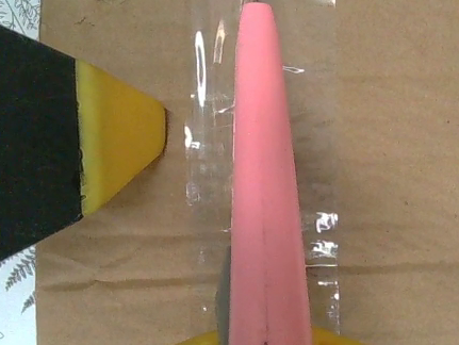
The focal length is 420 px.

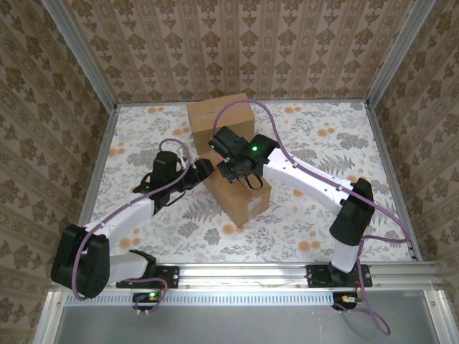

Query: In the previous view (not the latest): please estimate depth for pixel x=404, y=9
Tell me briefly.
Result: 5.0 in, roughly.
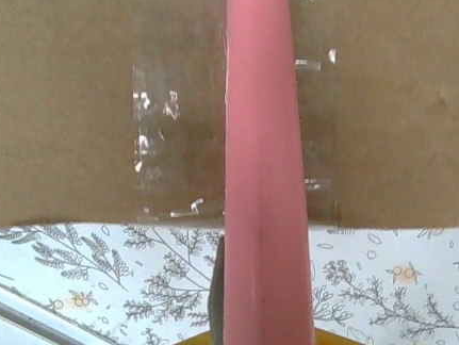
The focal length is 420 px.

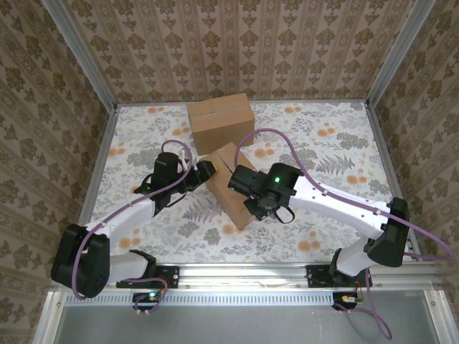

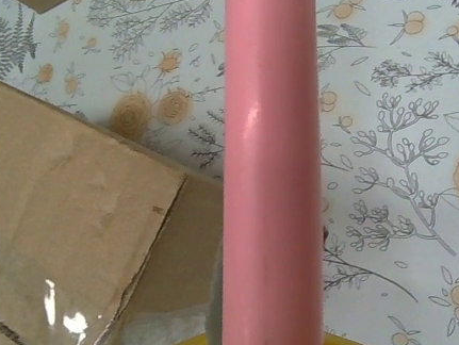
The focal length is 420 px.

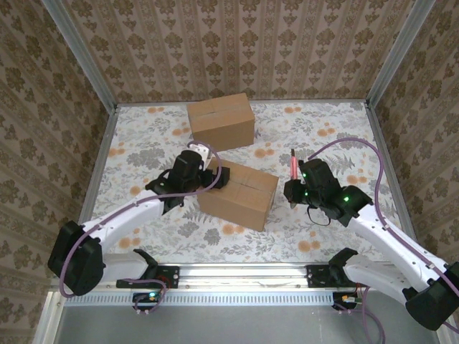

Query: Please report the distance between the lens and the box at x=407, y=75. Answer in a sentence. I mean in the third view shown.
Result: I'd estimate 5.1 in.
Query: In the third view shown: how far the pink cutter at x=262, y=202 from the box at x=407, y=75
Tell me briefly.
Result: Roughly 3.6 in in a straight line.
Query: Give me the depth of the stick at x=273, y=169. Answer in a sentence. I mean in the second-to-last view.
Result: I'd say 2.0 in.
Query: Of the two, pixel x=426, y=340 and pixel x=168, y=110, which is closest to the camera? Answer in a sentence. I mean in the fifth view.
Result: Pixel x=426, y=340 is nearer.
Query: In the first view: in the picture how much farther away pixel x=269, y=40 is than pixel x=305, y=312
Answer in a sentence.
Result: Depth difference is 1.2 in.
